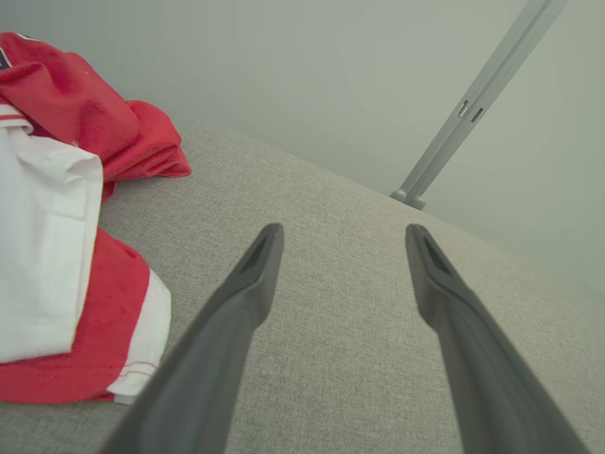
Taking depth into account, the surface at (595, 284) and the surface at (200, 211) are 1306 mm apart.
The image puts the surface at (200, 211) at a depth of 270 mm.
The range from the camera to the surface at (595, 284) is 944 mm.
